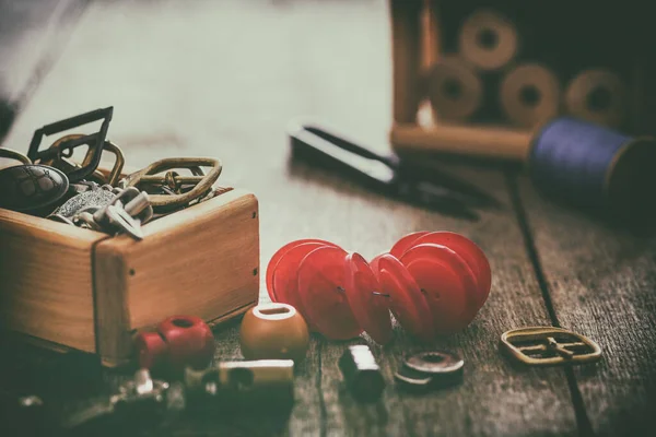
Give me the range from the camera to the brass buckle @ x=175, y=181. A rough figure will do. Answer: Around 0.45 metres.
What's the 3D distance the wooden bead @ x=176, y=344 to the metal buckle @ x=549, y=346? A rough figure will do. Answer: Around 0.11 metres.
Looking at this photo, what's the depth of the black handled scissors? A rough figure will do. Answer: Around 0.63 metres.
